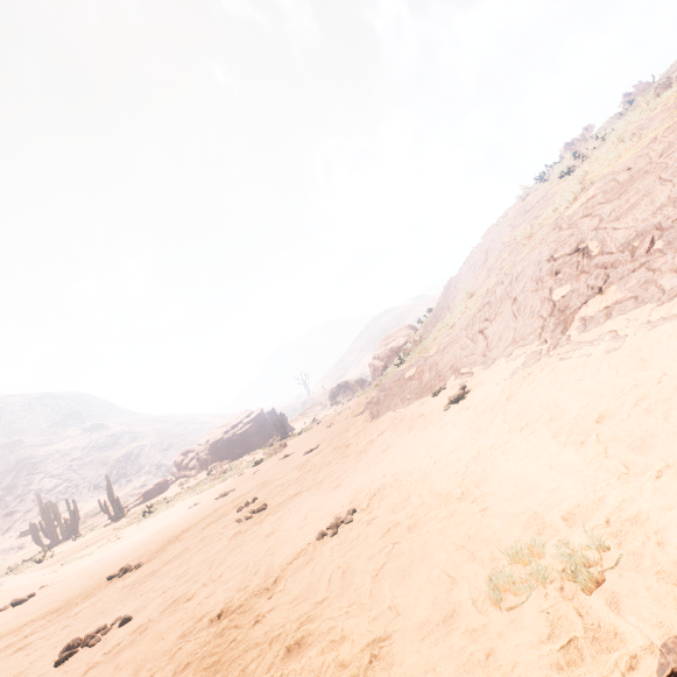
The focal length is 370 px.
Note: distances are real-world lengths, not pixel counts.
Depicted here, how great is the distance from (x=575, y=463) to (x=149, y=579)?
651cm

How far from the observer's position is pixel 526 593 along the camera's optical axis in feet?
6.41

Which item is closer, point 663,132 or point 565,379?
point 565,379

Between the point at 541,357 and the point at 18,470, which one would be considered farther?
the point at 18,470

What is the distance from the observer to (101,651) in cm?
391

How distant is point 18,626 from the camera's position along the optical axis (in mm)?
7051

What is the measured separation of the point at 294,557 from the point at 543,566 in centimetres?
276

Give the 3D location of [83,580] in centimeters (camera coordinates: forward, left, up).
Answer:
(907, 612, -582)

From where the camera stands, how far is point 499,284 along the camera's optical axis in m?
9.07

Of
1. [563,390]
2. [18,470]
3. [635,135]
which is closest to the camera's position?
[563,390]

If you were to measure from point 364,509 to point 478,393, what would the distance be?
3322mm

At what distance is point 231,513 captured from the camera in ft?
28.2

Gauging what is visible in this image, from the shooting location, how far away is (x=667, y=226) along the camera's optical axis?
5124mm

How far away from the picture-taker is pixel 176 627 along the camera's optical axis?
368 cm

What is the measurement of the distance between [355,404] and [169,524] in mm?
7562

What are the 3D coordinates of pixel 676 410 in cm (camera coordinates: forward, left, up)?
(284, -257, -55)

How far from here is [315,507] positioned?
5760 mm

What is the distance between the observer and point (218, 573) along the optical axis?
4.67 meters

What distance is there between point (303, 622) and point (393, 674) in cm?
106

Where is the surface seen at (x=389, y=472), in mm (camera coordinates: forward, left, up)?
(5627, -773, -2012)

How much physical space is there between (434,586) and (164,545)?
8306mm

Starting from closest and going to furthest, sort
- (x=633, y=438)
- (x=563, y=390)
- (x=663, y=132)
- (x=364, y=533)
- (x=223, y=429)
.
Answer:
(x=633, y=438) < (x=364, y=533) < (x=563, y=390) < (x=663, y=132) < (x=223, y=429)

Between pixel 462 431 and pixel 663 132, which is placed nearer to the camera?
pixel 462 431
